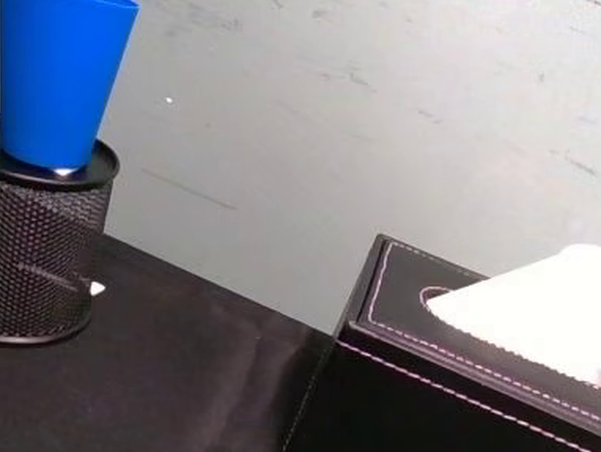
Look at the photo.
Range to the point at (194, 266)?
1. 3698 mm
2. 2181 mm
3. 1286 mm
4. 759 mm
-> 4. 759 mm
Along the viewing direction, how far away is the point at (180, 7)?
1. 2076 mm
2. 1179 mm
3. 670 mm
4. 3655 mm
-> 3. 670 mm
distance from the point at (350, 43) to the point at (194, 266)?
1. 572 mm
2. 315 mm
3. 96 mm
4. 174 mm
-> 2. 315 mm
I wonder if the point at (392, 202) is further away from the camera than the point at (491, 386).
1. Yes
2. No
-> 1. Yes
